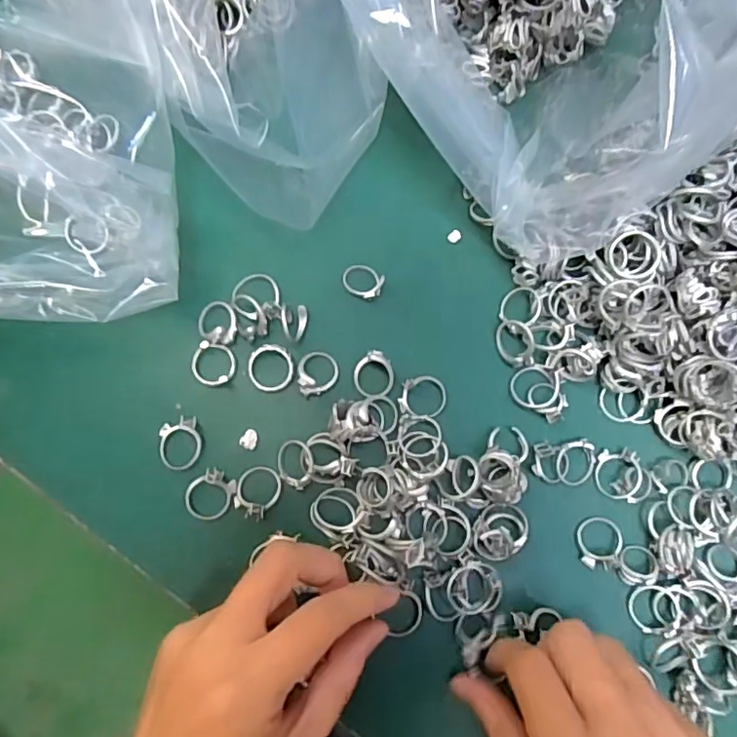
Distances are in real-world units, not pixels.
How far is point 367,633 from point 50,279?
0.656 ft

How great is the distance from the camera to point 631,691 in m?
0.211

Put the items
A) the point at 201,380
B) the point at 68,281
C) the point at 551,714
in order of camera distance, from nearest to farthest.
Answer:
the point at 551,714, the point at 68,281, the point at 201,380

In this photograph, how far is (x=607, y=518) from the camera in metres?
0.270

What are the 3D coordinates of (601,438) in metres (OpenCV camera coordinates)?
(0.115, 0.034, 0.281)

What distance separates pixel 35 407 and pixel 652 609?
304 millimetres

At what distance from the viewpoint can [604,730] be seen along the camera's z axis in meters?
0.197

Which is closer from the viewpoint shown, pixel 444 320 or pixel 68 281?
pixel 68 281

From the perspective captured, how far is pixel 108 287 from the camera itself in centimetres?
24.9

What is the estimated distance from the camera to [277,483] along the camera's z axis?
265mm

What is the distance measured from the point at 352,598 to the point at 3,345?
20.3 centimetres

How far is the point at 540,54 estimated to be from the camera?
0.306 m

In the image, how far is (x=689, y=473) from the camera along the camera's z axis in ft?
0.907

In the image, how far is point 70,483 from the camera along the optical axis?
0.266 m

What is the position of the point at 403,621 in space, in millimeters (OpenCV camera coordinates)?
(16, 116, 261)

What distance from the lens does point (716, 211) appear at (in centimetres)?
26.0

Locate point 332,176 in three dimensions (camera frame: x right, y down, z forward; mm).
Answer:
(-17, -93, 277)

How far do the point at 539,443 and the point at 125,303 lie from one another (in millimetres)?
201

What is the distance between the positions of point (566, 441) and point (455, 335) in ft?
0.244

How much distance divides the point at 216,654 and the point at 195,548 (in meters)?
0.081

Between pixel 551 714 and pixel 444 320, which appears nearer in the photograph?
pixel 551 714

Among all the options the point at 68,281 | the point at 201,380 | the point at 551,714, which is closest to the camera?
the point at 551,714

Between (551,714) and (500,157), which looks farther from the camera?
(500,157)
